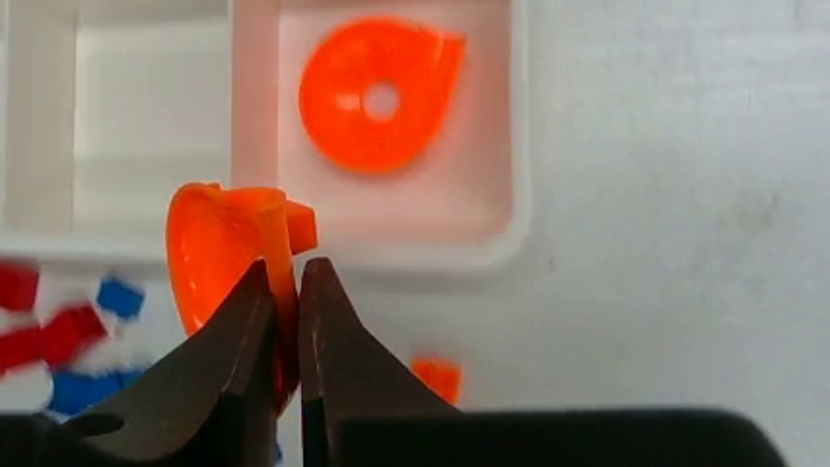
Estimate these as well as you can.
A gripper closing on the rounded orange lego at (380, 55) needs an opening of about 1.8 inches.
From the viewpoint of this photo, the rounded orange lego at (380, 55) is 9.4 inches away.
